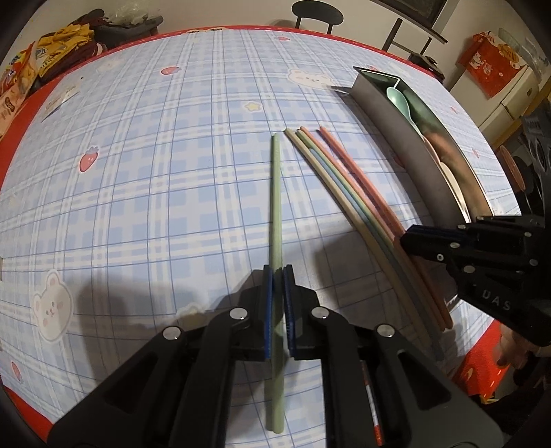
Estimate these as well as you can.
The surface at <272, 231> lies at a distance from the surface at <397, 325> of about 12.0cm.
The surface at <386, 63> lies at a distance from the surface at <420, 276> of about 48.0cm.
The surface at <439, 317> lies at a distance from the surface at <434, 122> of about 23.2cm.
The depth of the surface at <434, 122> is 19.6cm.
